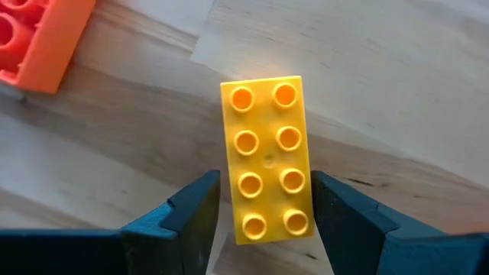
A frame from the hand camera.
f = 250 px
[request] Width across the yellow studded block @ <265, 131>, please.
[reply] About 3.1cm.
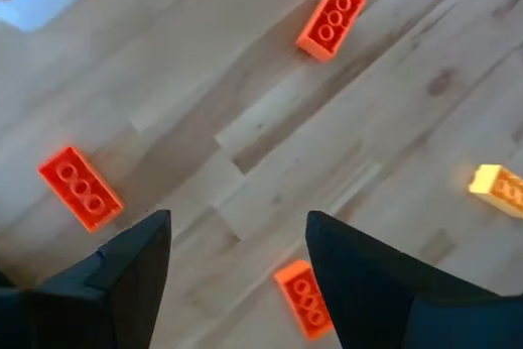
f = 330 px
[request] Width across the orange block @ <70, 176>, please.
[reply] About 3.2cm.
